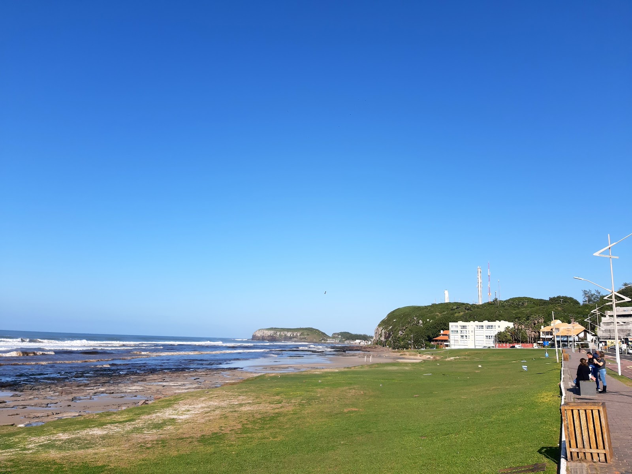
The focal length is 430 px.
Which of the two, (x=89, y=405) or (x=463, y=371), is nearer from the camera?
(x=89, y=405)

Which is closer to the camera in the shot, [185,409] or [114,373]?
[185,409]

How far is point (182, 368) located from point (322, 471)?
60.7 m

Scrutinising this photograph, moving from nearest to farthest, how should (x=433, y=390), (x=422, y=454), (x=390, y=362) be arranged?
1. (x=422, y=454)
2. (x=433, y=390)
3. (x=390, y=362)

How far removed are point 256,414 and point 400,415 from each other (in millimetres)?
8533

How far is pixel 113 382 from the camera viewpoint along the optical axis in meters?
49.6

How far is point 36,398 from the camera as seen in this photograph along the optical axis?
37.6m

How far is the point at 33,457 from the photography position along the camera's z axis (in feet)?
58.1

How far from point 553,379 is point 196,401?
24141 mm

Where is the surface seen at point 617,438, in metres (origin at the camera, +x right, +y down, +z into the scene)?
(8.72, 5.83, 12.51)

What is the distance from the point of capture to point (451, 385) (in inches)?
1326

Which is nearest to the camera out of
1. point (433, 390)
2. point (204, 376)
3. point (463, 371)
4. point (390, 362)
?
point (433, 390)

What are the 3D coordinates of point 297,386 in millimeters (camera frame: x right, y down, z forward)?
(-1618, 12895, 37281)

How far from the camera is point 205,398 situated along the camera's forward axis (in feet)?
106

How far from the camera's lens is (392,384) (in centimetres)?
3622

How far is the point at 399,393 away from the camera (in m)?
30.9

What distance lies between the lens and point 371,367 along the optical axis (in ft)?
195

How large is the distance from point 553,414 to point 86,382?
161 ft

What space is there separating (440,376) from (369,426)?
2375cm

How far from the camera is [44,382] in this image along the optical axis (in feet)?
161

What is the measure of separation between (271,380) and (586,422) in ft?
123

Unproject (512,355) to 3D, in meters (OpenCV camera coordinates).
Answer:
(31.32, 18.82, 68.75)

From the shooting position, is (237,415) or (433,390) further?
(433,390)
